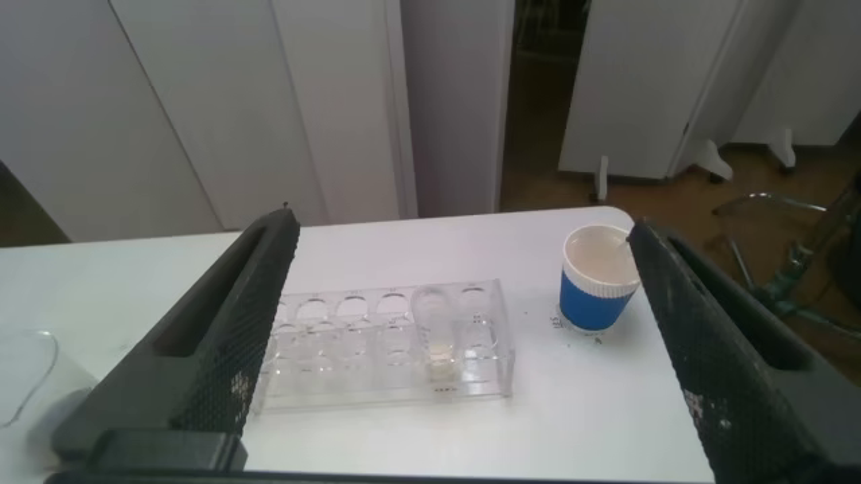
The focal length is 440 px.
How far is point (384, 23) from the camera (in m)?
0.87
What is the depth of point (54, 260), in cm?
55.0
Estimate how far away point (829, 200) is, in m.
1.54
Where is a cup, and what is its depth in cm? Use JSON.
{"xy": [599, 268], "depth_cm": 40.2}
